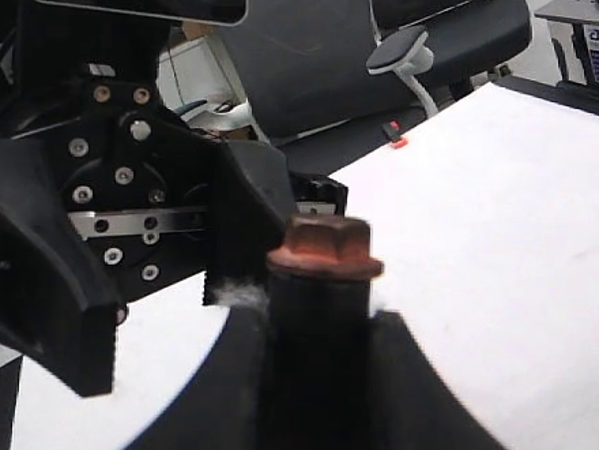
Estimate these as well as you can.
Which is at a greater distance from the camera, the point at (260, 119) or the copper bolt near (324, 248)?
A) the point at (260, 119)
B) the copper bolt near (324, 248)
A

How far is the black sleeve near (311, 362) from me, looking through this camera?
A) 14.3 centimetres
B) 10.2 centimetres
B

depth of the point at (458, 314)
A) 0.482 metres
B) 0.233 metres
A

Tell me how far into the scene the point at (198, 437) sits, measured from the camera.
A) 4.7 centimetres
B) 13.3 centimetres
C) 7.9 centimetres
C

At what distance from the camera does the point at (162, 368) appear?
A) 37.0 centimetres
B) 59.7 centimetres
B

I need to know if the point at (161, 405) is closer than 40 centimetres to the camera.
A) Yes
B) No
B

